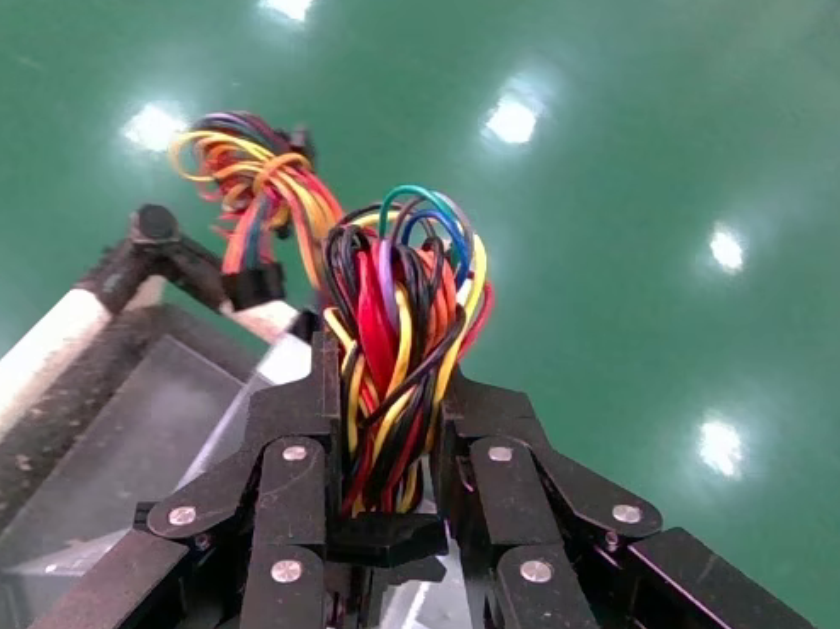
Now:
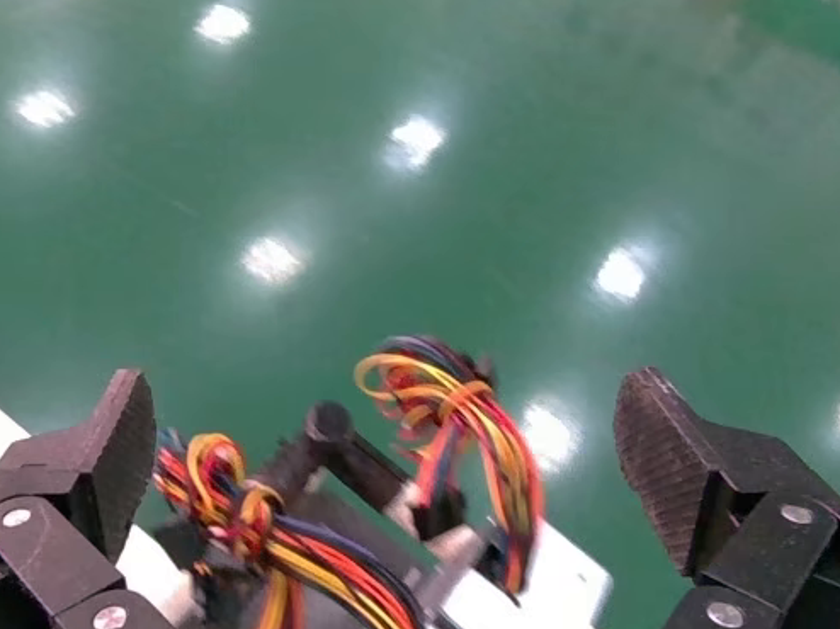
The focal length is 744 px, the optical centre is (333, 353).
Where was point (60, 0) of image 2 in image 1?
out of view
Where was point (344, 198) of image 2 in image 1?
[212, 44]
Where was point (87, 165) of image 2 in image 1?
out of view
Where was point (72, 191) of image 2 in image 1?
out of view
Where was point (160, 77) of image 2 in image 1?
out of view
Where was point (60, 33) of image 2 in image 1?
out of view
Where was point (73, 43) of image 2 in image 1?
out of view
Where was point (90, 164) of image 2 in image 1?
out of view
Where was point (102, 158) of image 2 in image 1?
out of view
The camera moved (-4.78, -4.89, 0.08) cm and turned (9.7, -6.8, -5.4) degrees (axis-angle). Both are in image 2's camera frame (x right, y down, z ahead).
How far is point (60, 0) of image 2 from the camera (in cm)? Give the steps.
In image 1: out of view, so can't triangulate
Depth by eye ≈ 216.1 cm
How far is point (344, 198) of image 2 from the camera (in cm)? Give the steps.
In image 1: (212, 44)
Lens distortion: small
Corrected for the turn = (212, 44) rotated by (-9.7, 6.8, 5.4) degrees = (327, 180)
Disparity in y = 180 - 198 = -18 px
Pixels from centre = 180 - 353 = -173 px
Depth = (focal length * move down - pixels from centre * move ahead) / disparity = (744 * (-4.89) - (-173) * 0.08) / (-18) = (-3638.16 - (-13.84)) / (-18) = -3624.32 / (-18) = 201.4 cm
